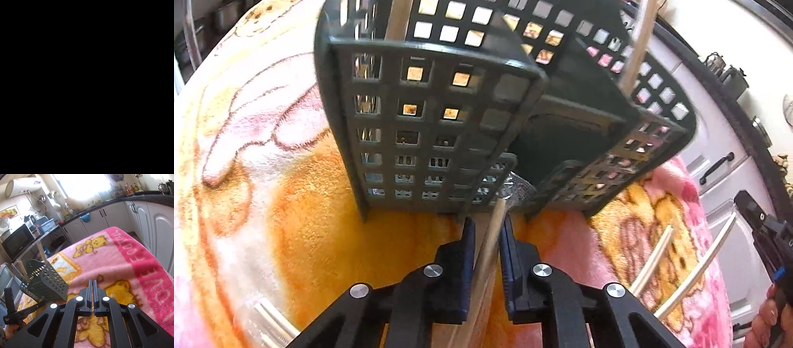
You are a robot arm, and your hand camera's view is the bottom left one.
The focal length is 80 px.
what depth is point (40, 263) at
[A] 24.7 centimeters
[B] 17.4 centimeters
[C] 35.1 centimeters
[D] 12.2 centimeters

A

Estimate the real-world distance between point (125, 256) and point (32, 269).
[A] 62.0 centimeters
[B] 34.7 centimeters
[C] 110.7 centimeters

B

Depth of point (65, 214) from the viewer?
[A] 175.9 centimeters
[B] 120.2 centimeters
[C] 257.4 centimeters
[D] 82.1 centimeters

A

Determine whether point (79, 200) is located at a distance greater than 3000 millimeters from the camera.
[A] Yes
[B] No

B

